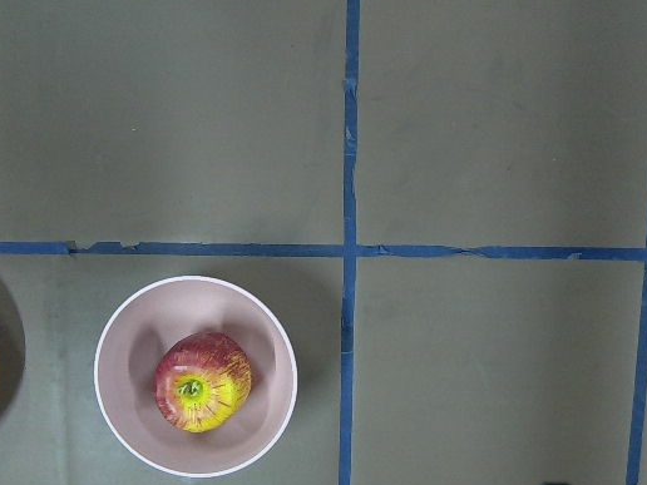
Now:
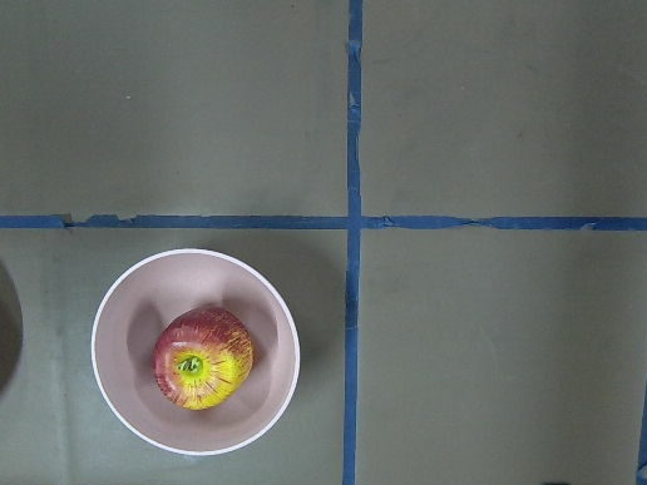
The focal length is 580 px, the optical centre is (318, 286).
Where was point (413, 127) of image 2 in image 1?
[406, 160]
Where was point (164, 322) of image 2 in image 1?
[165, 347]
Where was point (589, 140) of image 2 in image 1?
[575, 174]
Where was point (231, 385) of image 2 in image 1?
[230, 408]
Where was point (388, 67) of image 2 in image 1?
[382, 103]
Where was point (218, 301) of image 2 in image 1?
[218, 326]
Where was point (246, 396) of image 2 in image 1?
[244, 419]
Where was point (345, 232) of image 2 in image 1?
[341, 260]
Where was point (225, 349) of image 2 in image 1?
[224, 372]
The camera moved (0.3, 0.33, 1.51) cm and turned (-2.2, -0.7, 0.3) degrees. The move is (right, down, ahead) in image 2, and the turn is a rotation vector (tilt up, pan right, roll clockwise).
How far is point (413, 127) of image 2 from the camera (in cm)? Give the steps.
Match in image 1: (406, 160)
Lens distortion: small
Without the rotation = (406, 160) rotated by (2.2, 0.7, -0.3) degrees = (413, 136)
Parallax in y = 136 − 127 = 9 px, too small to triangulate
Depth by eye ≈ 43.8 cm
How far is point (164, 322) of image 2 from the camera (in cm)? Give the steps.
Match in image 1: (165, 347)
Lens distortion: small
Without the rotation = (165, 347) rotated by (2.2, 0.7, -0.3) degrees = (173, 325)
Parallax in x = 173 − 164 = 9 px, too small to triangulate
Depth by eye ≈ 47.1 cm
